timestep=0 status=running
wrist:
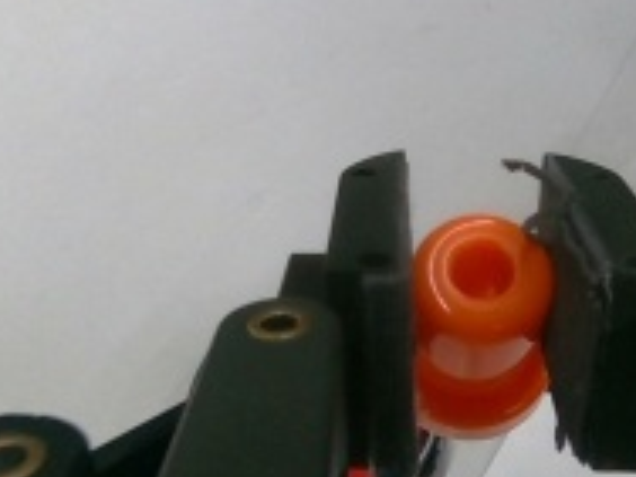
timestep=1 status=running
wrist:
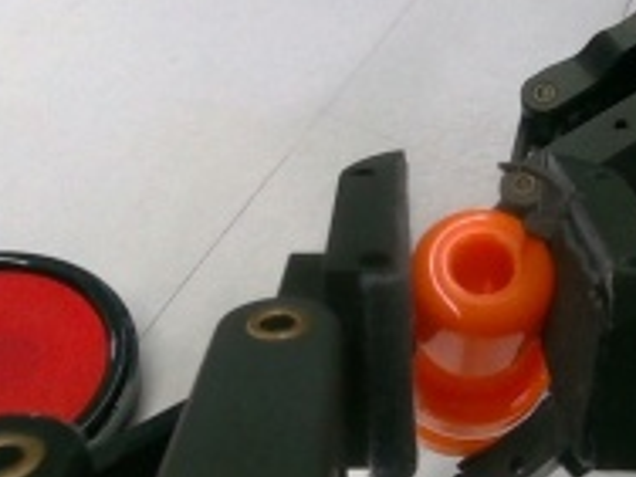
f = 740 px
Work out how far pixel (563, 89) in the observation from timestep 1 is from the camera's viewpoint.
That's 153mm.
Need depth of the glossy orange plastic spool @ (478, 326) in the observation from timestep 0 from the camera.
Around 92mm.
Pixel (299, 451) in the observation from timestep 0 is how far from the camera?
It's roughly 56mm from the lens.
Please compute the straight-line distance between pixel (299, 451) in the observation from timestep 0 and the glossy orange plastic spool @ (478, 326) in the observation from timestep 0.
I'd say 43mm.
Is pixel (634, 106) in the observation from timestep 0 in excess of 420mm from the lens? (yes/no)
no
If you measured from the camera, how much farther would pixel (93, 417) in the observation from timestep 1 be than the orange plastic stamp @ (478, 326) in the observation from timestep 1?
Roughly 80mm farther from the camera.
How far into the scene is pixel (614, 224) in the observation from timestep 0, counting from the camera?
Looks like 80mm.
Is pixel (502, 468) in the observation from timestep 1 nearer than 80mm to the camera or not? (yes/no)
no
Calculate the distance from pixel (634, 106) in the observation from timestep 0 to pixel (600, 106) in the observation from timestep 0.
15mm or so.
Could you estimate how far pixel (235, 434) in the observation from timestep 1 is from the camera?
Its depth is about 60mm.
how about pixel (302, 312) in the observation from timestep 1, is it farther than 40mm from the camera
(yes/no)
yes
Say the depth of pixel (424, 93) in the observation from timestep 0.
I'd estimate 301mm.
